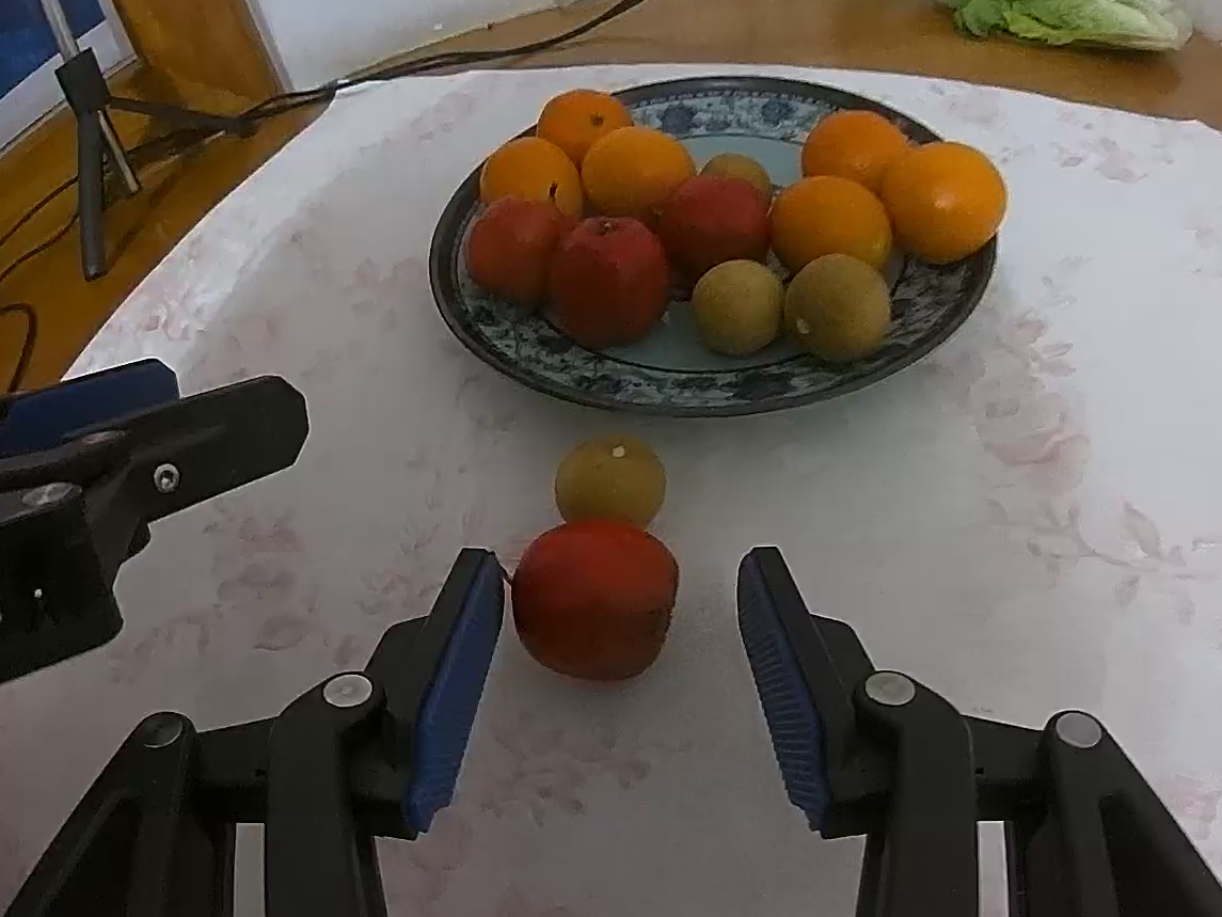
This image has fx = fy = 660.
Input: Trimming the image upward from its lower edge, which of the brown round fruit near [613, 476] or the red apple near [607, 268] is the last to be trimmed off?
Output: the red apple
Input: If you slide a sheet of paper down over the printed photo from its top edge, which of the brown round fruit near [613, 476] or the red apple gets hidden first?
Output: the red apple
